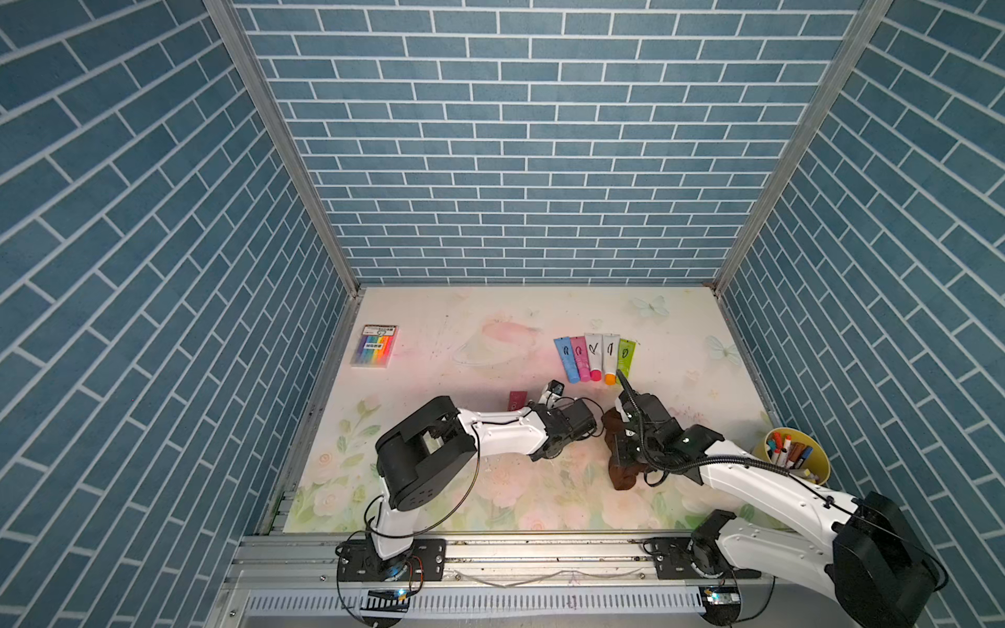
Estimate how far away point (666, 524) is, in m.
0.803
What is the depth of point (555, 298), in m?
1.209
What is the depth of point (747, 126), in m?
0.889
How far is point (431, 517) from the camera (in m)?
0.805
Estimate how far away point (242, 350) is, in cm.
77.3
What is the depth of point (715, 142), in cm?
91.8
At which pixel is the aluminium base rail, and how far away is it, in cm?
(486, 582), 73.4 cm
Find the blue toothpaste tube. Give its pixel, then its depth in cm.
(564, 345), 107.2 cm
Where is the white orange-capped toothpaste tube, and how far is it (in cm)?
(611, 342), 107.4 cm
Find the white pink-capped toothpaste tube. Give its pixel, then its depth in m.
(593, 341), 1.083 m
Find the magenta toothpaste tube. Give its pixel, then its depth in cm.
(579, 343), 108.7 cm
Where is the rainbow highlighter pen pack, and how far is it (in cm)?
(374, 348), 106.6 cm
